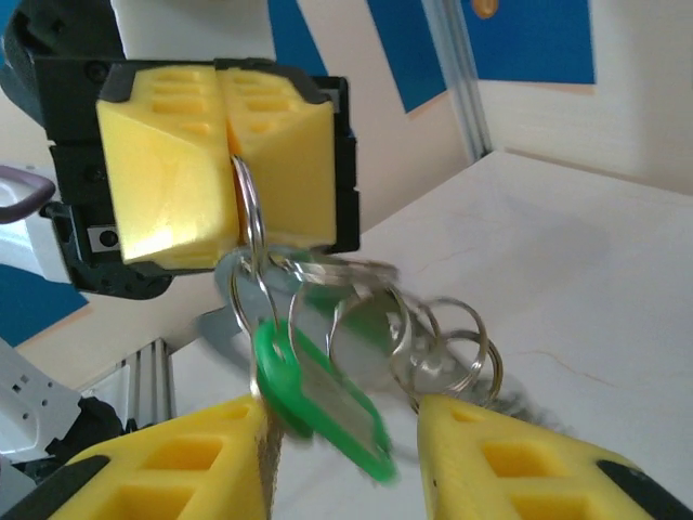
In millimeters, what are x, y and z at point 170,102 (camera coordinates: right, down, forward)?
(-37, -34, 90)

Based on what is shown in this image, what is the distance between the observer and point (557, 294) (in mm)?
489

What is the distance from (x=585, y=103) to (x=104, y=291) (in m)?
0.65

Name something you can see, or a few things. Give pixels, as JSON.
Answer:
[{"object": "keyring", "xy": [251, 211]}]

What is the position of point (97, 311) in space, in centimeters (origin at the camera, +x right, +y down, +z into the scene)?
(-41.4, 8.7, 71.0)

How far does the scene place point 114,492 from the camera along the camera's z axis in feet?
0.19

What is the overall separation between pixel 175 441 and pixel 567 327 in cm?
46.3

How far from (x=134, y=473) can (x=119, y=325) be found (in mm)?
769

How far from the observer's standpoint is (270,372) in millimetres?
80

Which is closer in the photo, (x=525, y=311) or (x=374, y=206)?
(x=525, y=311)

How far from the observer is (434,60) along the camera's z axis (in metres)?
0.78

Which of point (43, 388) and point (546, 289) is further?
point (546, 289)

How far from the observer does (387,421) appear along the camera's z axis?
447mm

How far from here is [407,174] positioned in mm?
847

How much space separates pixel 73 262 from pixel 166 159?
20.2 cm

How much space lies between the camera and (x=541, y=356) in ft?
1.42

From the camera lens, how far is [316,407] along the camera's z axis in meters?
0.08

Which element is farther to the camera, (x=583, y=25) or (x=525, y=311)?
(x=583, y=25)
